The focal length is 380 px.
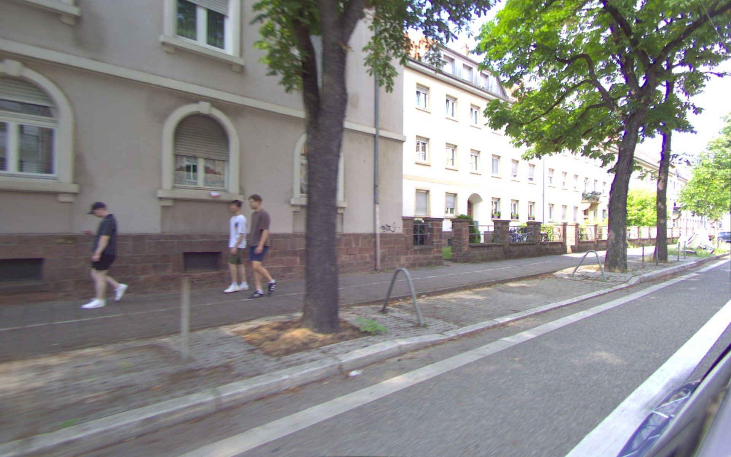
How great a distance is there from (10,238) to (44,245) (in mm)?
445

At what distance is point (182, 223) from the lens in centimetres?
787

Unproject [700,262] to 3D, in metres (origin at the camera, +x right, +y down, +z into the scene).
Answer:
(15.53, 1.69, 17.27)

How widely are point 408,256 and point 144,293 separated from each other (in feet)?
24.8

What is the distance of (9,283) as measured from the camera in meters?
6.18

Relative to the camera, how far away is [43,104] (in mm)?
6511

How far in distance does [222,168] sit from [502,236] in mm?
12022

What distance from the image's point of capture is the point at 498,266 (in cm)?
1322

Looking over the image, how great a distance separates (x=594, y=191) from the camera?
3671 cm

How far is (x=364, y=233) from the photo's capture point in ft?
35.9

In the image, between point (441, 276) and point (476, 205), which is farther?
point (476, 205)

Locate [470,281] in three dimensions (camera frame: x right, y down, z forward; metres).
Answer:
(2.80, 1.41, 9.61)

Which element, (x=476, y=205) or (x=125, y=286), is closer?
(x=125, y=286)

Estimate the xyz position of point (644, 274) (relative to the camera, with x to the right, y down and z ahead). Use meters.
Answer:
(8.70, 1.49, 11.59)

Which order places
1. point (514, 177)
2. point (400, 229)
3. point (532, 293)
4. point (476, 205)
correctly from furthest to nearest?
point (514, 177), point (476, 205), point (400, 229), point (532, 293)

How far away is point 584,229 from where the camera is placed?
23.0 m

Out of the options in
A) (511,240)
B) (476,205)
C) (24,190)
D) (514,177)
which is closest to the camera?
(24,190)

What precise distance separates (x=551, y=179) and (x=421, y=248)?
2505 cm

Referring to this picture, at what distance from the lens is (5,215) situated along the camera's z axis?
6.13 meters

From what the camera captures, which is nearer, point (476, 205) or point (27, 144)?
point (27, 144)

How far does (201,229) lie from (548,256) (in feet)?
49.9

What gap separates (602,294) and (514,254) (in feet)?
24.3

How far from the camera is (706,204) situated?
2447cm
